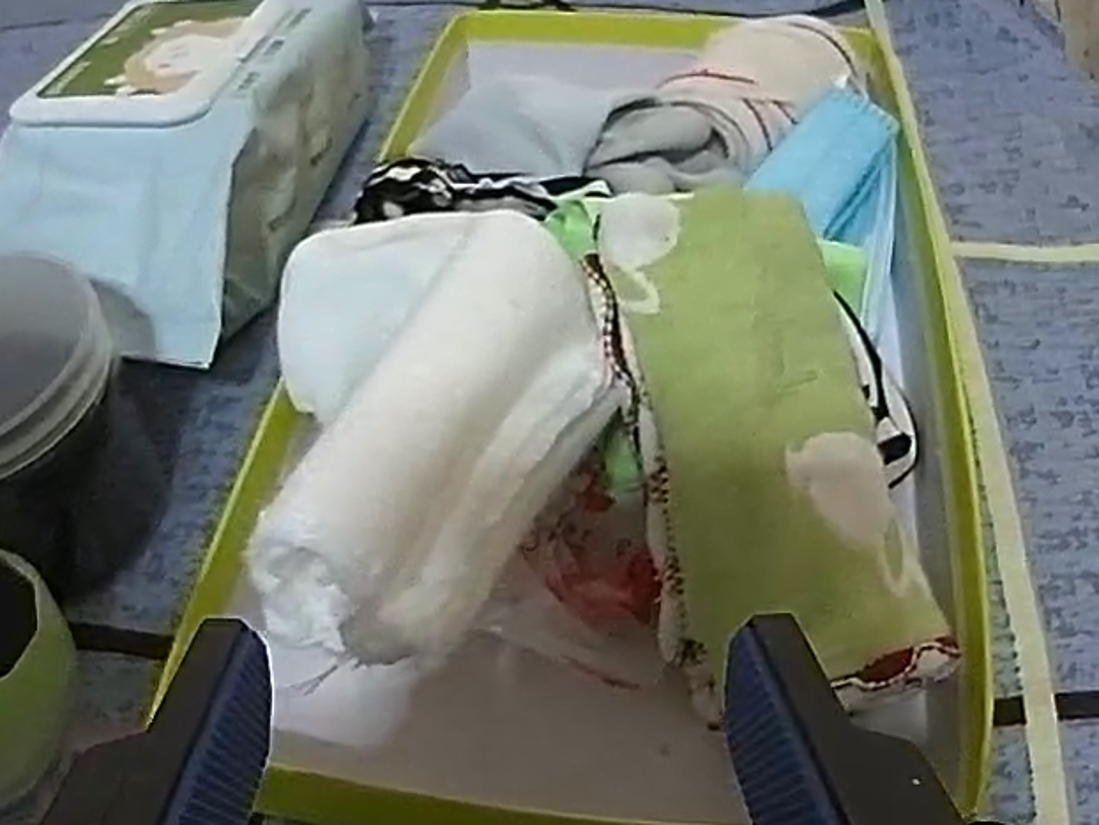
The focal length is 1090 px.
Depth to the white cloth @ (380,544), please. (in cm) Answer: 17.2 centimeters
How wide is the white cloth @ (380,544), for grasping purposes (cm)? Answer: 4.0 centimeters
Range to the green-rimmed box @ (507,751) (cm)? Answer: 21.0 centimeters
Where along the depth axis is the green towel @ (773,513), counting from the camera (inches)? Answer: 7.5 inches
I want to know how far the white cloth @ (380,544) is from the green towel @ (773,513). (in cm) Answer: 7.1 centimeters
